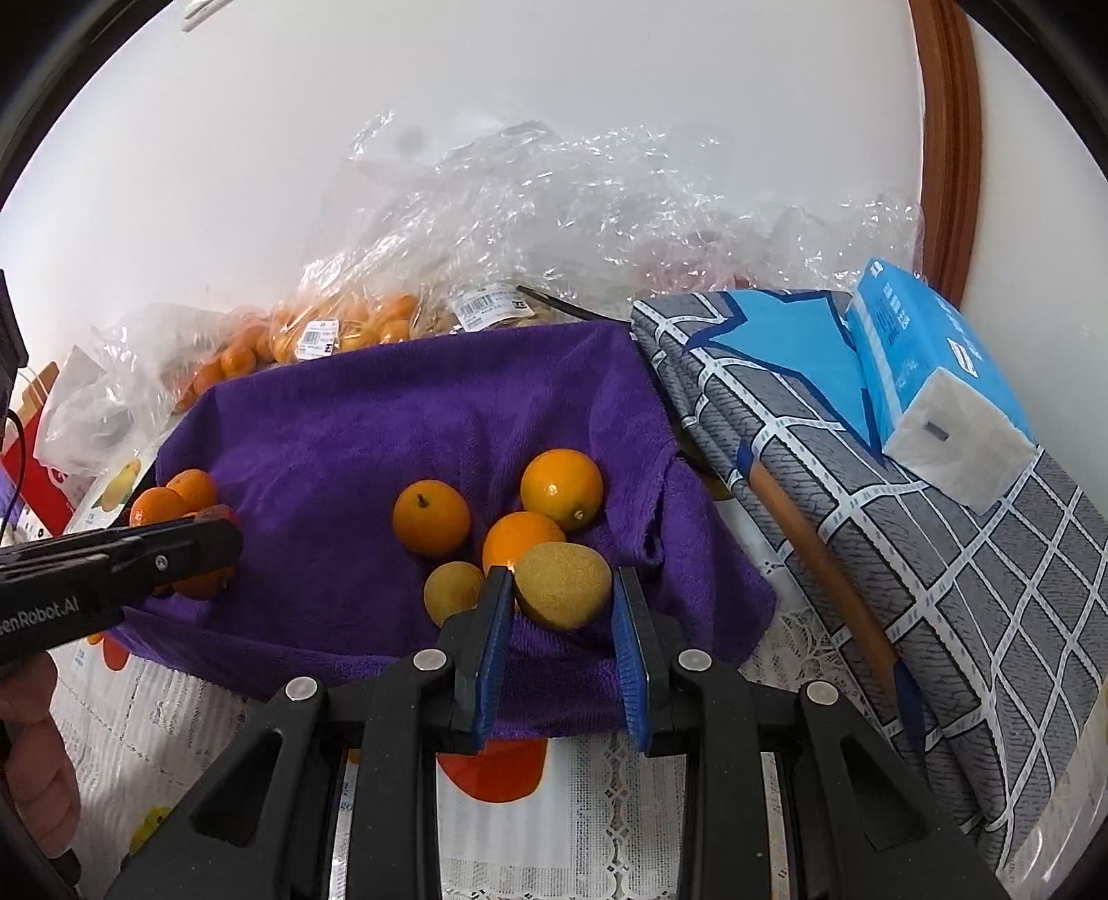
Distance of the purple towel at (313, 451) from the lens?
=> Around 23.3 cm.
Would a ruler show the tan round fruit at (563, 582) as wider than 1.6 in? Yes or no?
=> no
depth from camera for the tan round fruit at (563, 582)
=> It's 10.9 cm away.
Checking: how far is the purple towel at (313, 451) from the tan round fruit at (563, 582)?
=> roughly 20.3 cm
